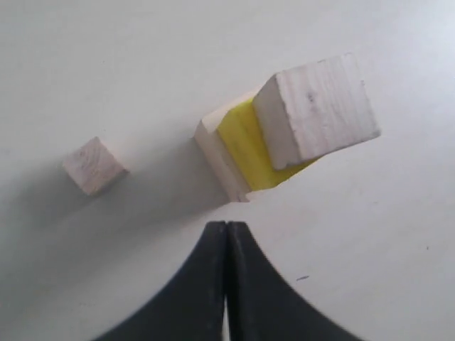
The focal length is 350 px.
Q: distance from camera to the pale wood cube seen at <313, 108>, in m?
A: approx. 0.187 meters
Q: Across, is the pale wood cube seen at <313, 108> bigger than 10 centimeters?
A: no
